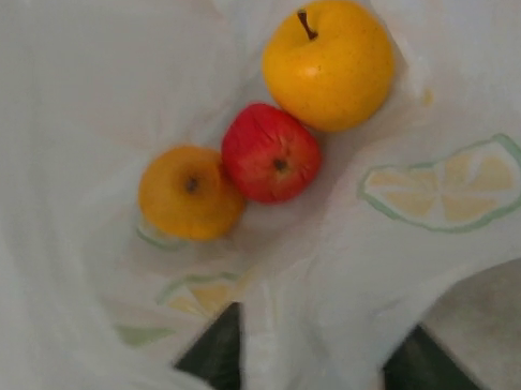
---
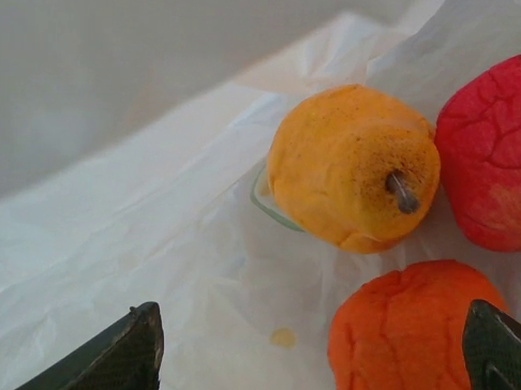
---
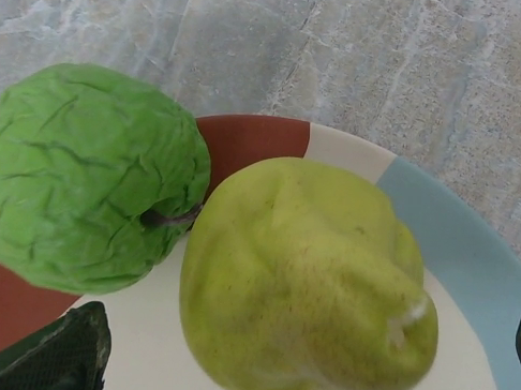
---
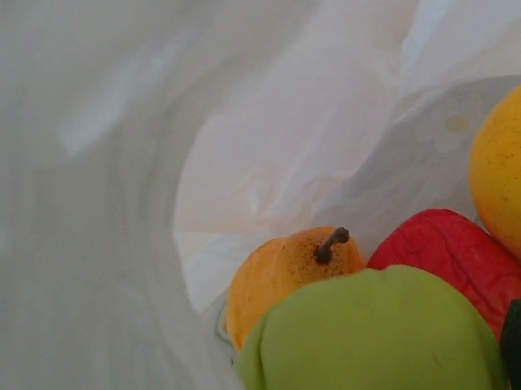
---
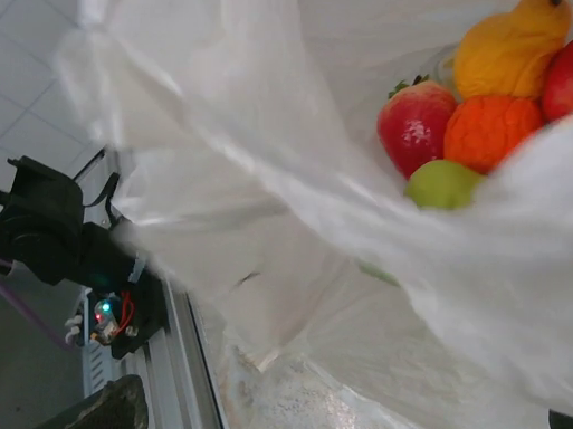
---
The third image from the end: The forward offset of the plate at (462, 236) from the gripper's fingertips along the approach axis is 58 mm.
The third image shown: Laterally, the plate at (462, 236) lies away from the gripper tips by 55 mm right.
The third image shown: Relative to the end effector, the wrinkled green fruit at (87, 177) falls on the left.
